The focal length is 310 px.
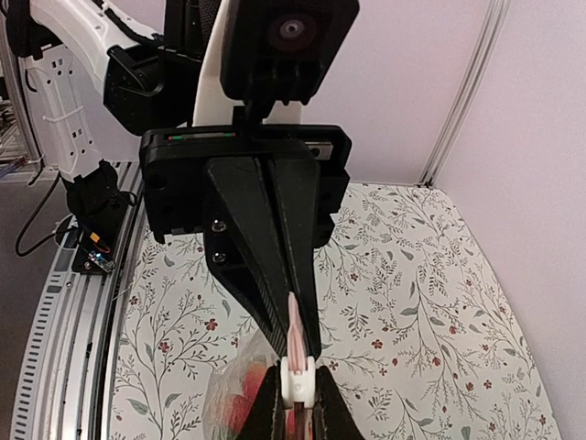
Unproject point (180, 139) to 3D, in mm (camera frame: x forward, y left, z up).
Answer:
(121, 47, 32)

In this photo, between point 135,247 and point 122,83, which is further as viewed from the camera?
point 135,247

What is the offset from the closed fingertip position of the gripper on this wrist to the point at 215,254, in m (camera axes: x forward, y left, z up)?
(0.045, 0.037, 0.036)

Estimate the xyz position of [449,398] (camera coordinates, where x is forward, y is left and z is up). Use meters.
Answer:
(0.378, -0.233, -0.271)

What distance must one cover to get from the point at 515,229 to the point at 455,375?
0.32 m

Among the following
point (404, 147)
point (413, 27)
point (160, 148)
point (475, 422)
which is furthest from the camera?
point (404, 147)

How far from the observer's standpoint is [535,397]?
37.2cm

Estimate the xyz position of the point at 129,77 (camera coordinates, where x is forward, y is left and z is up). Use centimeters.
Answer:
(19.4, 12.3, 10.4)

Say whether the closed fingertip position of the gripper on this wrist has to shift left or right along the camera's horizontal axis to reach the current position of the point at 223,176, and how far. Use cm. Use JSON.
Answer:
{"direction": "left", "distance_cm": 2.7}

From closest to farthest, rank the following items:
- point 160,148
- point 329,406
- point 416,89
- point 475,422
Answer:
point 329,406 < point 160,148 < point 475,422 < point 416,89

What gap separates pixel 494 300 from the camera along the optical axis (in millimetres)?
524

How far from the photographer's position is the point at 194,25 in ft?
0.53

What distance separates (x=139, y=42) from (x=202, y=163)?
185mm

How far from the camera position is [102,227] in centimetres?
45.9

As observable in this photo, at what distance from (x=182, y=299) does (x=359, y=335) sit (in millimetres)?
273

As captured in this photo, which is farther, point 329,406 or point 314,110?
point 314,110

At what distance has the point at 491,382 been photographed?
396 millimetres

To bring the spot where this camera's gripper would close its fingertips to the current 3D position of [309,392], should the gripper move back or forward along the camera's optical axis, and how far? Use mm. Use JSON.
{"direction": "back", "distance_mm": 18}

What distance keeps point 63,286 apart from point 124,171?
1.032 ft

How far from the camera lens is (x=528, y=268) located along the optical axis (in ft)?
1.60

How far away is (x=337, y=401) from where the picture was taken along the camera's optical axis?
7.0 cm

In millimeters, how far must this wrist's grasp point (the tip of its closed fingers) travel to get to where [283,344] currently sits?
13

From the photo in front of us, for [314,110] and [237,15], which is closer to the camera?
[237,15]

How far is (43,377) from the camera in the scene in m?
0.30

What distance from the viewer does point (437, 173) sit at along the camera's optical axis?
791 millimetres

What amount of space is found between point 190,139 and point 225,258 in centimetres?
5.5

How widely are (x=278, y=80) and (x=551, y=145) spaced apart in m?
0.59
